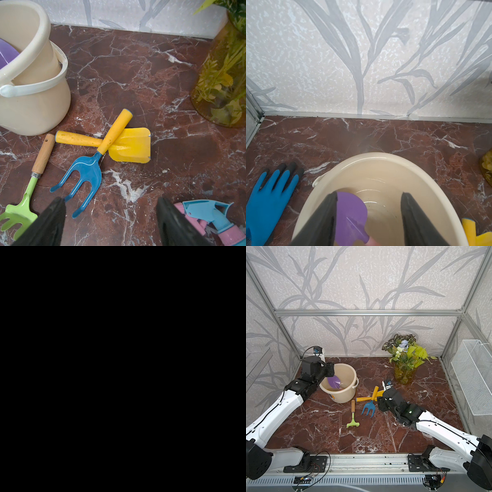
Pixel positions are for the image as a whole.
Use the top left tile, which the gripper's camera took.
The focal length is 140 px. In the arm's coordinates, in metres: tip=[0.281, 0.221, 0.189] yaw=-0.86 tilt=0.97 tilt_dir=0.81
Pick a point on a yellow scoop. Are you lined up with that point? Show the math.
Yellow scoop: pixel (130, 145)
Spot straight below the gripper: (126, 204)
Gap right in the picture ~ 0.017 m
Gap up in the picture ~ 0.098 m
Picture right, in the arm's axes = (cos(yaw), sin(yaw)) = (cos(-0.86), sin(-0.86)) = (0.652, -0.758)
Picture up, in the arm's axes = (-sin(yaw), cos(yaw)) = (0.758, 0.652)
Move = gap right * picture right + gap up * picture up = 0.017 * (0.652, -0.758) + 0.098 * (0.758, 0.652) = (0.085, 0.051) m
Goal = tip + move = (0.281, 0.221) + (0.085, 0.051) = (0.366, 0.272) m
Length of the move = sqrt(0.085**2 + 0.051**2) = 0.099 m
Lined up (within 0.02 m)? 0.099 >= 0.02, so no
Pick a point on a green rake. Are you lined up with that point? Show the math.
Green rake: pixel (17, 213)
Spot straight below the gripper: (126, 204)
Gap right in the picture ~ -0.208 m
Gap up in the picture ~ -0.015 m
Picture right, in the arm's axes = (cos(yaw), sin(yaw)) = (cos(-0.86), sin(-0.86)) = (0.652, -0.758)
Picture up, in the arm's axes = (-sin(yaw), cos(yaw)) = (0.758, 0.652)
Move = gap right * picture right + gap up * picture up = -0.208 * (0.652, -0.758) + (-0.015) * (0.758, 0.652) = (-0.147, 0.148) m
Goal = tip + move = (0.281, 0.221) + (-0.147, 0.148) = (0.134, 0.369) m
Length of the move = sqrt((-0.147)**2 + 0.148**2) = 0.209 m
Lined up (within 0.02 m)? 0.209 >= 0.02, so no
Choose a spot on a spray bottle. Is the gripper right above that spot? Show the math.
Spray bottle: pixel (212, 215)
Spot straight below the gripper: (126, 204)
Gap right in the picture ~ 0.135 m
Gap up in the picture ~ -0.013 m
Picture right, in the arm's axes = (cos(yaw), sin(yaw)) = (cos(-0.86), sin(-0.86)) = (0.652, -0.758)
Picture up, in the arm's axes = (-sin(yaw), cos(yaw)) = (0.758, 0.652)
Move = gap right * picture right + gap up * picture up = 0.135 * (0.652, -0.758) + (-0.013) * (0.758, 0.652) = (0.078, -0.111) m
Goal = tip + move = (0.281, 0.221) + (0.078, -0.111) = (0.359, 0.110) m
Length of the move = sqrt(0.078**2 + (-0.111)**2) = 0.136 m
Lined up (within 0.02 m)? 0.136 >= 0.02, so no
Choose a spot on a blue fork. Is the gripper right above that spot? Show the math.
Blue fork: pixel (83, 172)
Spot straight below the gripper: (126, 204)
Gap right in the picture ~ -0.080 m
Gap up in the picture ~ 0.053 m
Picture right, in the arm's axes = (cos(yaw), sin(yaw)) = (cos(-0.86), sin(-0.86)) = (0.652, -0.758)
Picture up, in the arm's axes = (-sin(yaw), cos(yaw)) = (0.758, 0.652)
Move = gap right * picture right + gap up * picture up = -0.080 * (0.652, -0.758) + 0.053 * (0.758, 0.652) = (-0.012, 0.095) m
Goal = tip + move = (0.281, 0.221) + (-0.012, 0.095) = (0.269, 0.316) m
Length of the move = sqrt((-0.012)**2 + 0.095**2) = 0.096 m
Lined up (within 0.02 m)? 0.096 >= 0.02, so no
